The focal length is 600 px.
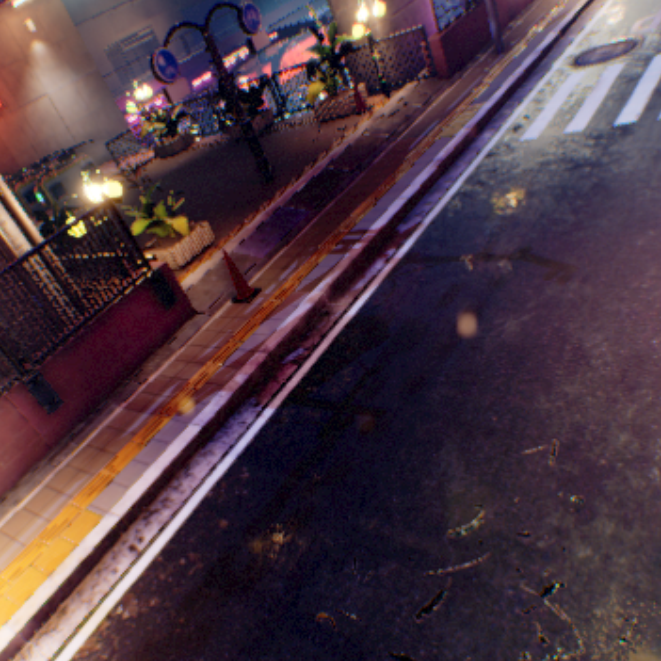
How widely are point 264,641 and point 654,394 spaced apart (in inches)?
154

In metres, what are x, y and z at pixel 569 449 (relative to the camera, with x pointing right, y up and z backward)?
(2.03, -1.03, -5.15)

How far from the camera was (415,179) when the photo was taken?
10.9m

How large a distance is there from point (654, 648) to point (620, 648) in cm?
19

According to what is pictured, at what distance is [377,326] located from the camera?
782 cm

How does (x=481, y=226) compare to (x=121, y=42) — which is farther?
(x=121, y=42)

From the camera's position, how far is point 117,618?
17.4ft

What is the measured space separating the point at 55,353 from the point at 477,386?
516 centimetres

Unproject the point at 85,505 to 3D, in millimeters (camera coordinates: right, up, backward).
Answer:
(-2743, -1971, -6511)

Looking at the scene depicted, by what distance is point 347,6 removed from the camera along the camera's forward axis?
16002 mm

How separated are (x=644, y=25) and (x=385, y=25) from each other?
596cm

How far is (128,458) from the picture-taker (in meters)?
6.99

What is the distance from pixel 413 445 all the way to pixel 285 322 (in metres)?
3.13

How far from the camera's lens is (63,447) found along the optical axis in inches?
301

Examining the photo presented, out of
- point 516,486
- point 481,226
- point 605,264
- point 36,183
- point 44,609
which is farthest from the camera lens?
point 36,183

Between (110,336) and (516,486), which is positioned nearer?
(516,486)

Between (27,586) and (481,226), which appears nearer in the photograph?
(27,586)

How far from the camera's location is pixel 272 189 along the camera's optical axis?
42.7 feet

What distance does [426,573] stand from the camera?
15.2 feet

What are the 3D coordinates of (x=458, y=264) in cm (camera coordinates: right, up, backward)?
(173, 87, -839)

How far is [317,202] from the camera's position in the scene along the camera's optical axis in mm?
11608

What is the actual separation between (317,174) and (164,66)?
11.3 feet

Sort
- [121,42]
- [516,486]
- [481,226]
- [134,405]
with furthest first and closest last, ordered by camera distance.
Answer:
[121,42]
[481,226]
[134,405]
[516,486]
